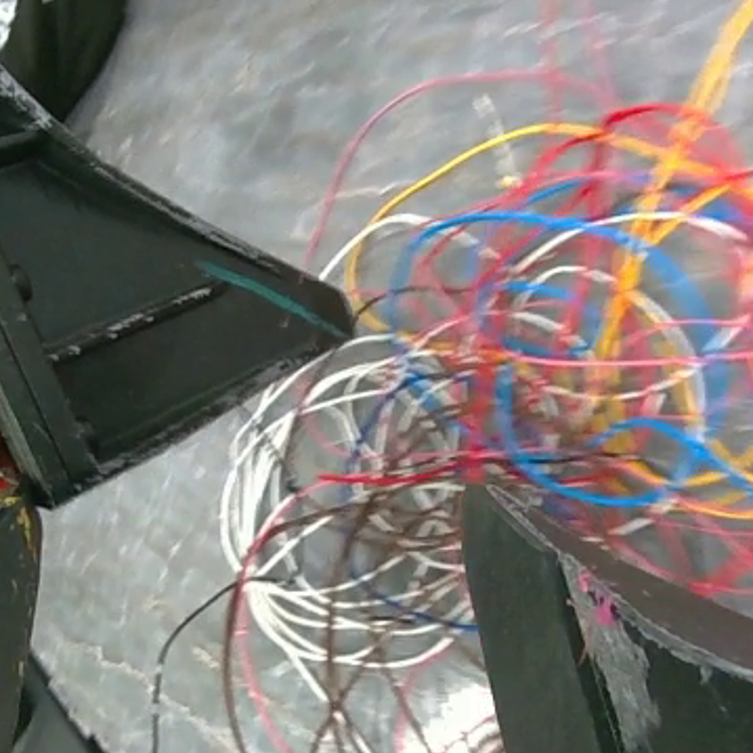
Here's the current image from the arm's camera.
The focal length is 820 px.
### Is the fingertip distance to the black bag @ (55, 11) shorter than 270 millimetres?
nope

